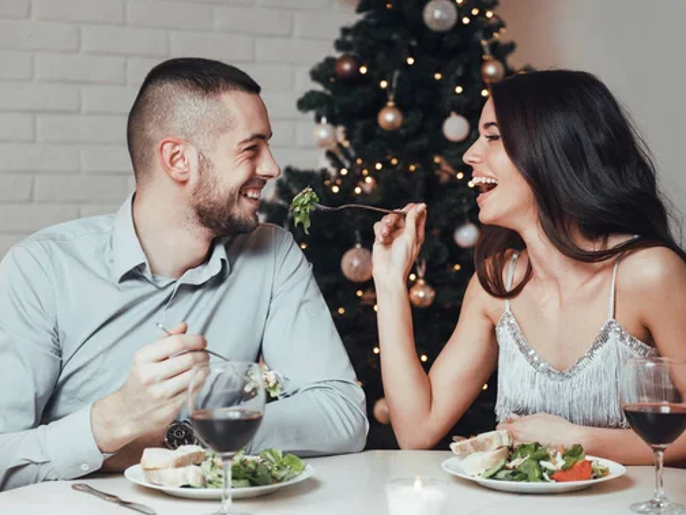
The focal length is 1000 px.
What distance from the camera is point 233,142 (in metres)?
2.15

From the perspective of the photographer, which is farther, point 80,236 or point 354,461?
point 80,236

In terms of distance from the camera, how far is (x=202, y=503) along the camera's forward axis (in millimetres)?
1423

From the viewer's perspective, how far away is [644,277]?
201cm

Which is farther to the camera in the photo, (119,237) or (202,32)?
(202,32)

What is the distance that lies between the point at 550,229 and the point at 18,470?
3.75 feet

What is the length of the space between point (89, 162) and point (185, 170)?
1639 mm

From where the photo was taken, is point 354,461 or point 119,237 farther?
point 119,237

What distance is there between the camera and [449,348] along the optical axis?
2257 mm

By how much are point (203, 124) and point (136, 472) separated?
88 centimetres

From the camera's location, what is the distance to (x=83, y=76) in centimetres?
367

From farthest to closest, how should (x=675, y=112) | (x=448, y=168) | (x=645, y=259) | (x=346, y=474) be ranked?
1. (x=675, y=112)
2. (x=448, y=168)
3. (x=645, y=259)
4. (x=346, y=474)

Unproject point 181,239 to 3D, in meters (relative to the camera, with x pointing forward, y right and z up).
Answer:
(2.14, -0.34, 0.04)

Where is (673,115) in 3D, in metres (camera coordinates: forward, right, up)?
(4.50, 1.49, 0.64)

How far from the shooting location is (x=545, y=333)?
2.17 metres

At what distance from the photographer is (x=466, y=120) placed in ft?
11.2

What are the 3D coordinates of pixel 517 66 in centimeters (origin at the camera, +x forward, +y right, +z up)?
(429, 75, 82)

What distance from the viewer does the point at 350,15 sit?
405cm

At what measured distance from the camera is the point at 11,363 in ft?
6.09

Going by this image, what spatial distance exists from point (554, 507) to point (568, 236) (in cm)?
83

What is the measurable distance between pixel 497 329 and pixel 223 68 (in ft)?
2.73

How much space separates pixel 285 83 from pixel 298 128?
184 mm

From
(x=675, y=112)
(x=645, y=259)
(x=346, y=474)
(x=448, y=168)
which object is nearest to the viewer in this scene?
(x=346, y=474)
